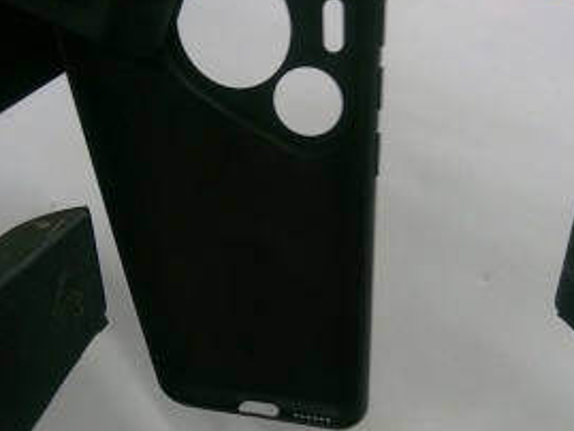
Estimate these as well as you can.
Prompt: Answer this for the image: the surface at column 24, row 131 closer to the camera than the surface at column 60, row 201?
[a] No
[b] Yes
Response: a

Prompt: Is the surface at column 387, row 372 nearer the camera than the surface at column 427, row 118 is?
[a] No
[b] Yes
Response: b

Prompt: Estimate the real-world distance between the surface at column 24, row 131 and the surface at column 427, row 118.
[a] 40.5 inches
[b] 22.5 inches
[c] 12.5 inches
[d] 7.0 inches
Response: c

Prompt: How far into the scene is the surface at column 269, row 382, counting from the camera?
[a] 6.2 inches
[b] 3.3 inches
[c] 1.7 inches
Response: a

Prompt: Depth to the surface at column 261, row 26, please.
[a] 1.8 inches
[b] 3.8 inches
[c] 7.8 inches
[d] 16.1 inches
Response: d

Prompt: Straight-line distance, the surface at column 387, row 372 to the surface at column 171, row 306?
[a] 4.1 inches
[b] 1.1 inches
[c] 2.6 inches
[d] 1.7 inches
Response: a

Prompt: Where along the depth axis is the surface at column 171, row 306, counting from the camera?
[a] 9.5 inches
[b] 5.9 inches
[c] 15.4 inches
[d] 25.0 inches
Response: b

Prompt: how far is the surface at column 60, row 201 from the surface at column 269, row 382 in real life
[a] 2.9 inches
[b] 16.0 inches
[c] 5.1 inches
[d] 9.1 inches
Response: d

